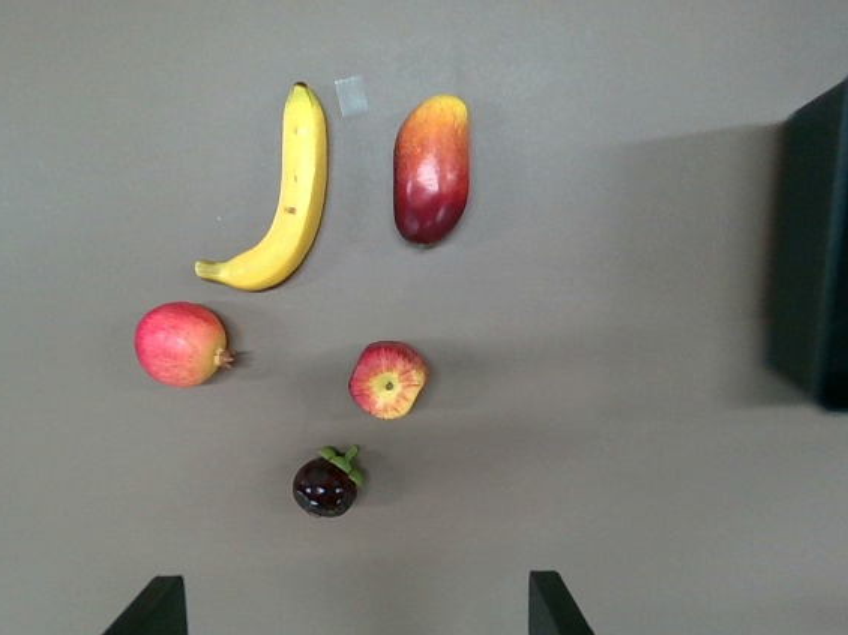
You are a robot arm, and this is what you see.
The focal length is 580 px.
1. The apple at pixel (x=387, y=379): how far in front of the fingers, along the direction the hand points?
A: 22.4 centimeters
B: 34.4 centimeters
B
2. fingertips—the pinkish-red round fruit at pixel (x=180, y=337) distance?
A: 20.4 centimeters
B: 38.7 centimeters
B
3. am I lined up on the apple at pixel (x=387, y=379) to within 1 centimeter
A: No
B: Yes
A
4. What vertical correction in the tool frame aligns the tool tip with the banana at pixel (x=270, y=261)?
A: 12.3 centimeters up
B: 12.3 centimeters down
A
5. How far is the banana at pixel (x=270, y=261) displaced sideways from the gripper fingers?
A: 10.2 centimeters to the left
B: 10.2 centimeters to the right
A
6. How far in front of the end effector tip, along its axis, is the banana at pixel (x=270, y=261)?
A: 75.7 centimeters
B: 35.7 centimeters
B
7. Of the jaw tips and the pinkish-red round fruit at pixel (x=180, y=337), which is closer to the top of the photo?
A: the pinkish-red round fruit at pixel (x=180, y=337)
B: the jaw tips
A
